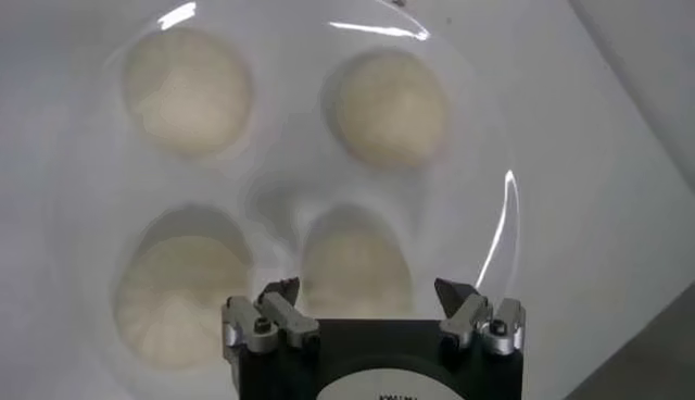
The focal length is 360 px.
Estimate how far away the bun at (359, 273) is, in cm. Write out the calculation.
Physical size ≈ 7.9 cm
Edges: (303, 273), (408, 273)
Size in pixels = 408 − 303 = 105 px
Distance = focal length × physical size / size in pixels = 360 × 7.9 / 105 = 27.1 cm
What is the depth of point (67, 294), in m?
0.236
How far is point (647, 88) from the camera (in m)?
0.313
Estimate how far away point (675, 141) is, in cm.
31.6
